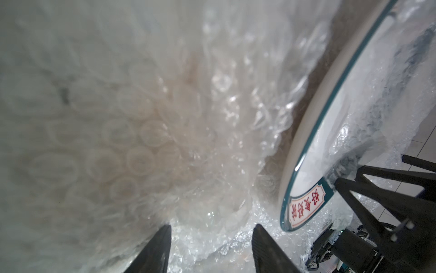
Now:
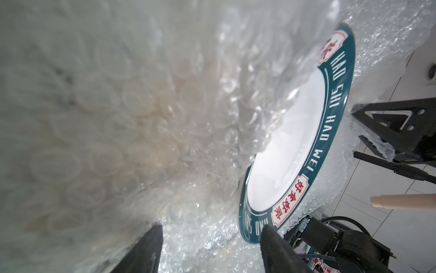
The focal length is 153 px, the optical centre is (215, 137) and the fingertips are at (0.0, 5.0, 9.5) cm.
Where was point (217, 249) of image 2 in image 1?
[233, 255]
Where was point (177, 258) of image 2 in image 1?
[188, 262]
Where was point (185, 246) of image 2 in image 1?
[195, 249]
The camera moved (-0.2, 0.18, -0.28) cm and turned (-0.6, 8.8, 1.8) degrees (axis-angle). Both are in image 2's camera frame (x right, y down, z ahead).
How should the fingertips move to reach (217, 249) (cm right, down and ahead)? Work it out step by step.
Same point in image 1: (233, 255)
Lens distortion: small
With the camera's turn undone = (233, 255) rotated by (0.6, -8.8, -1.8) degrees = (213, 251)
Parallax in x = 213 - 217 = -4 px, too small to triangulate
Depth by eye: about 14.4 cm
Right of the camera: about 0.2 cm
Down from the camera: about 9.8 cm
From the fingertips = (right, down, depth) - fingertips = (0.2, 9.8, 14.4) - (0.0, 5.0, 9.5) = (0.2, 4.8, 4.9) cm
Is that point where the fingertips would close? no
